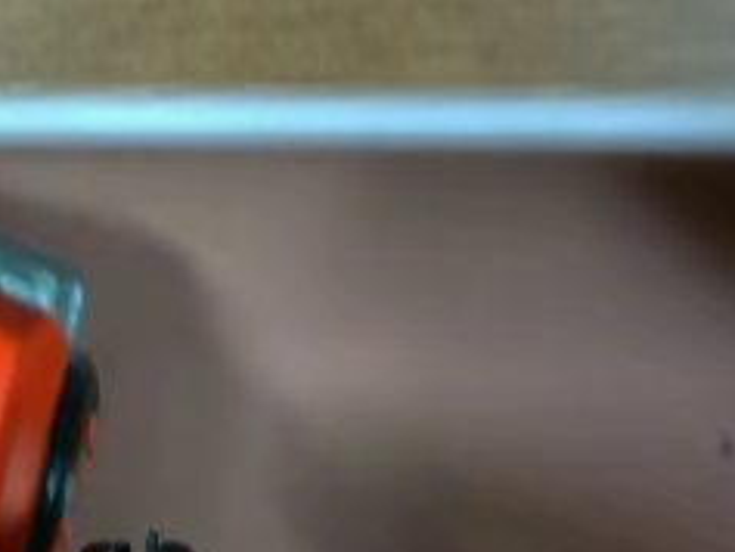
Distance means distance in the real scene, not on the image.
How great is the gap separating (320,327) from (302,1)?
0.144ft

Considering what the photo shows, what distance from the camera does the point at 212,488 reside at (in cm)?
13.8

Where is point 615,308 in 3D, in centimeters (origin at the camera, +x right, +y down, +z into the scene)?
(3.2, 0.4, 14.6)

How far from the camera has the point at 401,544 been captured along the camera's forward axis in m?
0.14

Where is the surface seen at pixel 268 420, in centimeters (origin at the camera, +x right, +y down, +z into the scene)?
(-1.4, 2.0, 13.9)

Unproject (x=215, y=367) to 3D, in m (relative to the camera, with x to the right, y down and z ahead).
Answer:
(-0.021, 0.012, 0.137)

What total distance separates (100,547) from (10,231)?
57 mm

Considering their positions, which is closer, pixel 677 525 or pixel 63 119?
pixel 63 119

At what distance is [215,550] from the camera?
0.458ft

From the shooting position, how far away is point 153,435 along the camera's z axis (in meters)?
0.14

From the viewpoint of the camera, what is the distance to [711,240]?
147 mm

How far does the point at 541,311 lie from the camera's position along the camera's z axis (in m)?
0.14

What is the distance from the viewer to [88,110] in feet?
0.43

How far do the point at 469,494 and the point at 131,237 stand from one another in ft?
0.19

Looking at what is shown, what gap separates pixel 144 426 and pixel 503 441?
1.93 inches

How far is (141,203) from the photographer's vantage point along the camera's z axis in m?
0.13

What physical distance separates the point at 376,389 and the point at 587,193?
1.51 inches

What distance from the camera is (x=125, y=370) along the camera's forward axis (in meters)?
0.13
